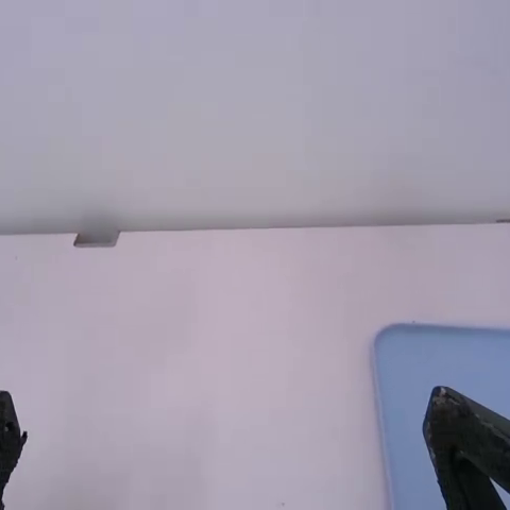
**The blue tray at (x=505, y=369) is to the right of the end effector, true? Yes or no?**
Yes.

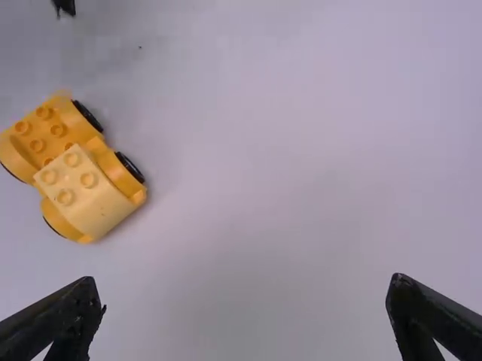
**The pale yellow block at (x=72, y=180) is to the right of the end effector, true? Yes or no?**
No.

